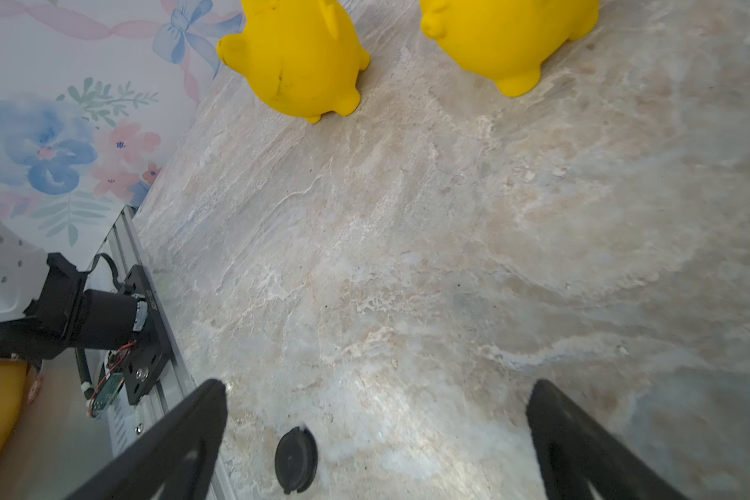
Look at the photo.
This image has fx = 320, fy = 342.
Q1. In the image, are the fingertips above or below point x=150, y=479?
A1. above

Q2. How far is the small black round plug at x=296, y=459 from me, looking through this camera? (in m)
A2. ~0.214 meters

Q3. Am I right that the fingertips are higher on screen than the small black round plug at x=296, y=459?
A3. yes

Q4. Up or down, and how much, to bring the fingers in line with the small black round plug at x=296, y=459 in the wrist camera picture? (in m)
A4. down 0.144 meters

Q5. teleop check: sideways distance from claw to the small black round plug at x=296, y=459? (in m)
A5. left 0.057 meters

